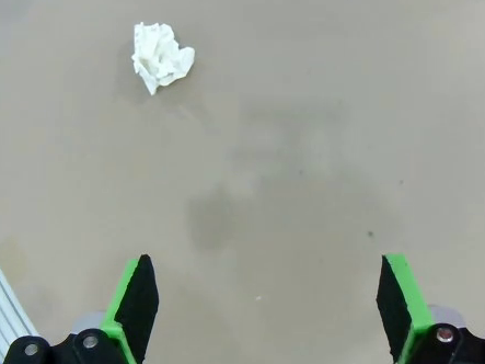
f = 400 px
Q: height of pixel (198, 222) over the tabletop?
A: 0.0 centimeters
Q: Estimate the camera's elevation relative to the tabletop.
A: 33.9 centimeters
